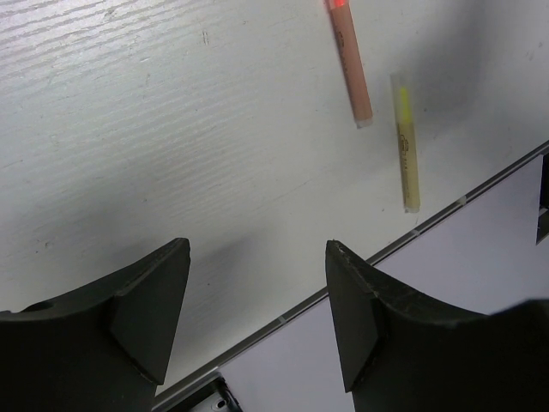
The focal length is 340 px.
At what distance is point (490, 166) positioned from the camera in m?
0.337

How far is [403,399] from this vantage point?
0.069 metres

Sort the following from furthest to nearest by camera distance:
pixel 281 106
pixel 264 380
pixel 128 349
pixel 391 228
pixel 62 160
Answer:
1. pixel 391 228
2. pixel 264 380
3. pixel 281 106
4. pixel 62 160
5. pixel 128 349

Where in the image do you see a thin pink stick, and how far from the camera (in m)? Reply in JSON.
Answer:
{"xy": [350, 64], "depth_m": 0.226}

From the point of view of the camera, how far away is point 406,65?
0.838 ft

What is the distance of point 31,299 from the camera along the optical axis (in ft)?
0.607

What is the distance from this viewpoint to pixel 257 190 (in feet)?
0.749

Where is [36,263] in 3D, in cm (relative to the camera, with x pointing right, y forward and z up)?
(-12.6, 18.1, -3.0)

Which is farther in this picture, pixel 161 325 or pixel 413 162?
pixel 413 162

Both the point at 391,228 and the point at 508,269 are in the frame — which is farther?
the point at 508,269

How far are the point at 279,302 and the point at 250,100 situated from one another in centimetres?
15.2

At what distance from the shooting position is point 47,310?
0.071m

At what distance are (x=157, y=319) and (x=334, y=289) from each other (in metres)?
0.064

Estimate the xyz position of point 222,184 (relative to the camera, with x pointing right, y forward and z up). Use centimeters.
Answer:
(-2.9, 21.6, 1.6)

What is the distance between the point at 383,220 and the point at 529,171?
212mm

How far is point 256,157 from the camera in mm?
222

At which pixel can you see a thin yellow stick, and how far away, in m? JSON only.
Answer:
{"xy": [405, 142], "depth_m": 0.269}

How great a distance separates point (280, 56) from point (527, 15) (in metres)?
0.254

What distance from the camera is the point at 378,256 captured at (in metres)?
0.300
